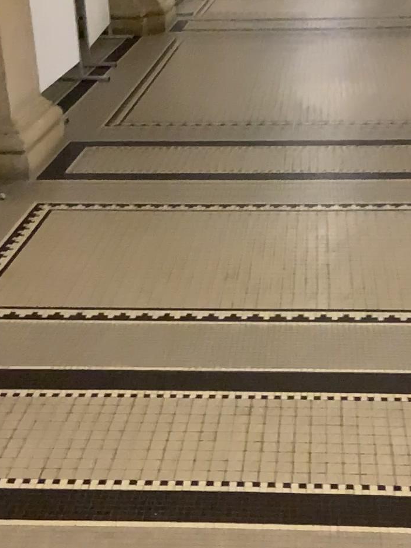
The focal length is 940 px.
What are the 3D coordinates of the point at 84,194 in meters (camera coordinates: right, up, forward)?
(-0.60, 0.39, 4.68)

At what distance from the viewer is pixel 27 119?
4.95 meters

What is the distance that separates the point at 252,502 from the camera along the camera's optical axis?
7.83 ft

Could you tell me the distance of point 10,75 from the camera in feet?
15.7

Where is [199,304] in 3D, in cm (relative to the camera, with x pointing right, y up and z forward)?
(-2, -11, 348)

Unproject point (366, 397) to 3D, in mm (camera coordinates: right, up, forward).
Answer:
(485, -370, 2813)

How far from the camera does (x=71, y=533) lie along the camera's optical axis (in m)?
2.31

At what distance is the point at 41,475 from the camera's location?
2.54 m

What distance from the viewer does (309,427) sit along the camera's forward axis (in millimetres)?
2685

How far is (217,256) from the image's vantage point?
12.8ft

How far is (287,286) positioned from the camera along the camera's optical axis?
141 inches

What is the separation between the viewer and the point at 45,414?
283 centimetres
